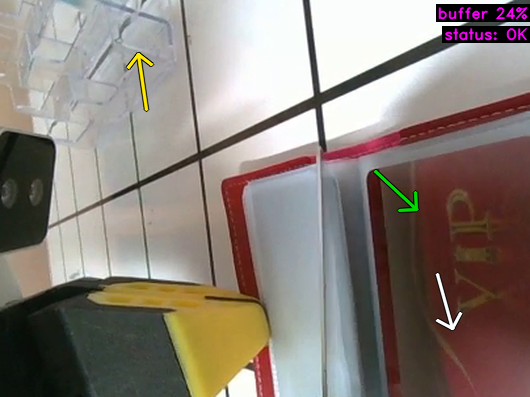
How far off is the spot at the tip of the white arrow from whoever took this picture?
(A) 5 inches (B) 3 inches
A
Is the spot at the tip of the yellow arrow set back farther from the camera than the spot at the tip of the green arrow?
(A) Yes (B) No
A
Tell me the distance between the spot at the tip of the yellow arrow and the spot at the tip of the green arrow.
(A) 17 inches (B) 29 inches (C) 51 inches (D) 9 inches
D
